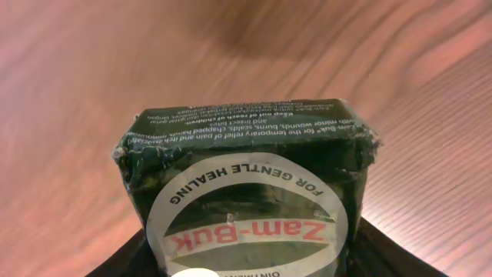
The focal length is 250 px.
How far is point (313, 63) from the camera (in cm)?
19.4
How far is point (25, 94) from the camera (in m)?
0.237
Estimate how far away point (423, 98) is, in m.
0.187
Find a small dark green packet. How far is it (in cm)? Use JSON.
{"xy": [244, 172], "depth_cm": 5.5}
